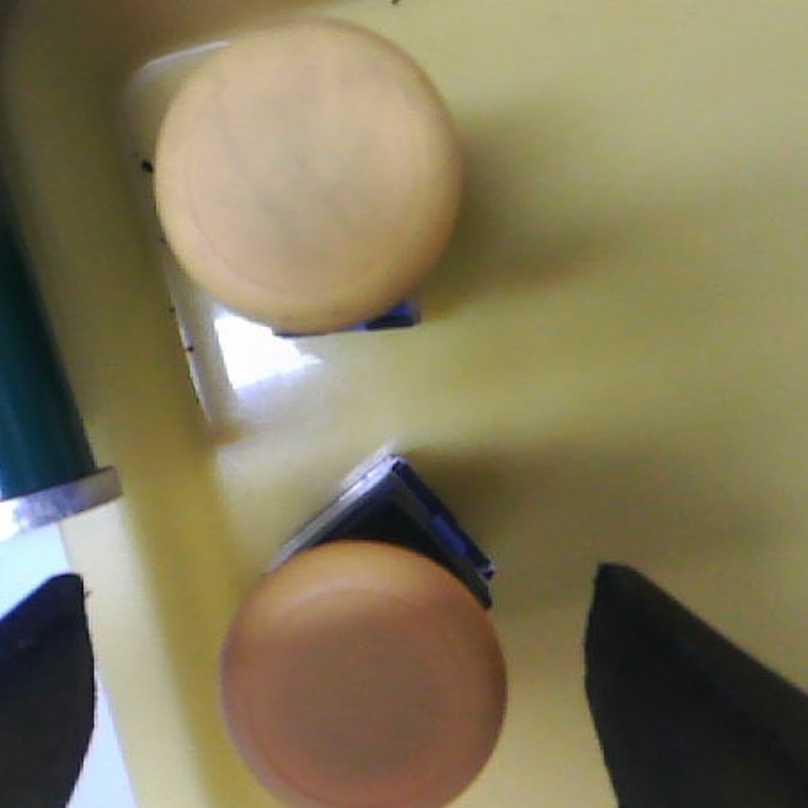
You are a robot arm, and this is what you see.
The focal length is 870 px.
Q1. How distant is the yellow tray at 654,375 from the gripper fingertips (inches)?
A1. 4.0

